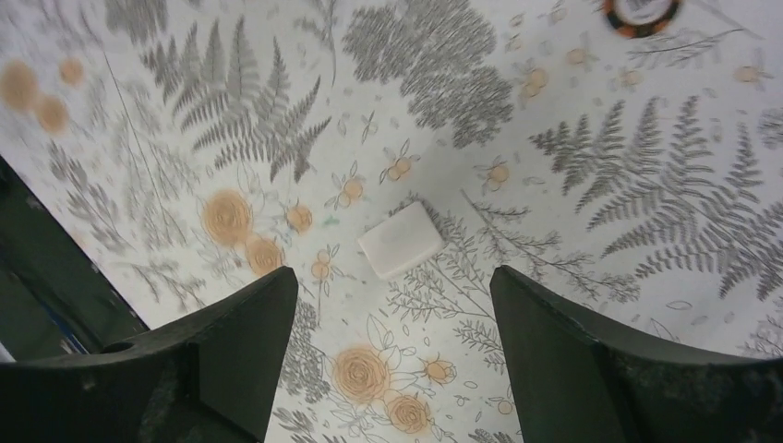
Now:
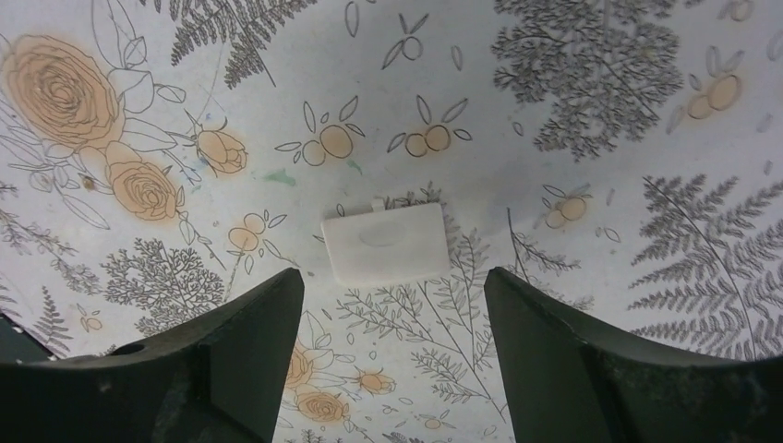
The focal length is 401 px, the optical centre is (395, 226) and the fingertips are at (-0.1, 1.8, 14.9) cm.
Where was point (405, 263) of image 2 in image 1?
[412, 247]
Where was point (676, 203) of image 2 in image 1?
[561, 144]
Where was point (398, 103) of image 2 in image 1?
[376, 156]
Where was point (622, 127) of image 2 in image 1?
[497, 117]
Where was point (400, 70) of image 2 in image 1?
[371, 140]
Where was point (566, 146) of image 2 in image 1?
[472, 140]
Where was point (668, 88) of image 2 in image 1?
[507, 89]
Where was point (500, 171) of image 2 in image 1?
[444, 169]
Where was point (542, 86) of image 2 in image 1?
[442, 117]
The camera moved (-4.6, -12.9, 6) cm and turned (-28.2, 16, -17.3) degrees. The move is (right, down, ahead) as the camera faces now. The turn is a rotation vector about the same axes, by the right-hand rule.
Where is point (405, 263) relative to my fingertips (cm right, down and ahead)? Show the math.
Match in image 1: (412, 247)
Lens distortion: small
Corrected for the turn = (412, 247) rotated by (28.2, -16, 17.3) degrees = (319, 23)
Parallax in y = 23 - 263 = -240 px
Pixels from centre = 23 - 226 = -203 px
Depth = (focal length · move down - pixels from centre · move ahead) / parallax = (401 · (-12.9) - (-203) · 6) / (-240) = (-5172.9 - (-1218)) / (-240) = -3954.9 / (-240) = 16.5 cm
Right of the camera = (x - centre x) · depth / focal length = (405 - 395) · 16.5 / 401 = 0.4 cm
Down from the camera = (y - centre y) · depth / focal length = (263 - 226) · 16.5 / 401 = 1.5 cm
Offset = (right, down, depth) - fingertips = (0.4, 1.5, 16.5) - (-0.1, 1.8, 14.9) = (0.5, -0.3, 1.6) cm
Between the fingers? maybe
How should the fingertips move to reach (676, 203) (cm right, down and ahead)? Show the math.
Match in image 1: (561, 144)
Lens distortion: small
Corrected for the turn = (561, 144) rotated by (28.2, -16, 17.3) degrees = (512, -34)
Parallax in y = -34 - 203 = -237 px
Pixels from centre = -34 - 226 = -260 px
Depth = (focal length · move down - pixels from centre · move ahead) / parallax = (401 · (-12.9) - (-260) · 6) / (-237) = (-5172.9 - (-1560)) / (-237) = -3612.9 / (-237) = 15.2 cm
Right of the camera ≈ 10.8 cm
Down from the camera ≈ -0.9 cm
Offset = (right, down, depth) - fingertips = (10.8, -0.9, 15.2) - (-0.1, 1.8, 14.9) = (10.9, -2.7, 0.3) cm
Between the fingers? no
